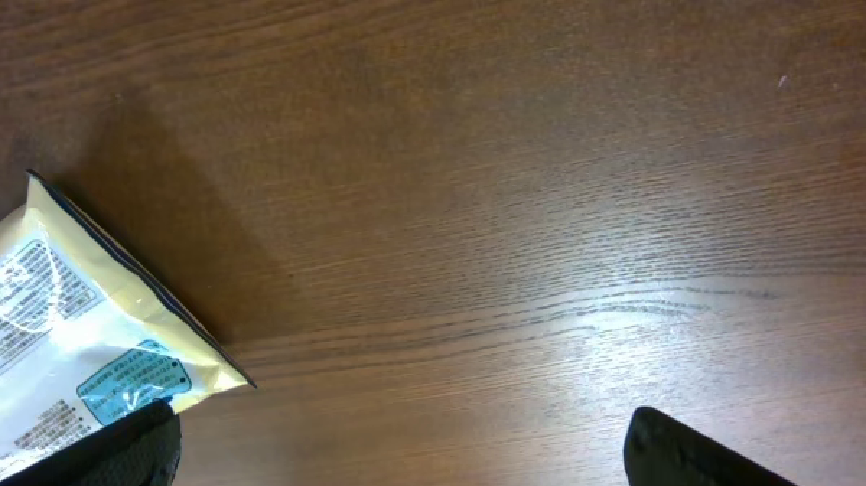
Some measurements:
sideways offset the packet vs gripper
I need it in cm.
left by 16.0
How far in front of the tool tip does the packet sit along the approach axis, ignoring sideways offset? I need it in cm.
11.7
